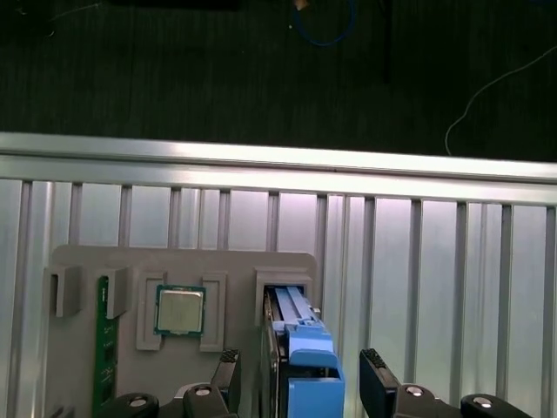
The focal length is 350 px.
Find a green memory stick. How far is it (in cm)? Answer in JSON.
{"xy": [101, 349], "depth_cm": 24.3}
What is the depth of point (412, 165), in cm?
28.6
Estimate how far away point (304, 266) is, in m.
0.275
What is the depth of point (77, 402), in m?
0.261
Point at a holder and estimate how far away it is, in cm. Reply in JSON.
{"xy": [227, 266], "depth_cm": 27.0}
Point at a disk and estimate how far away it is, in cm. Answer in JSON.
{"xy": [305, 353], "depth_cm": 12.0}
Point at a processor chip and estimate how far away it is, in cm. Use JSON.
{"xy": [180, 310], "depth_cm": 25.6}
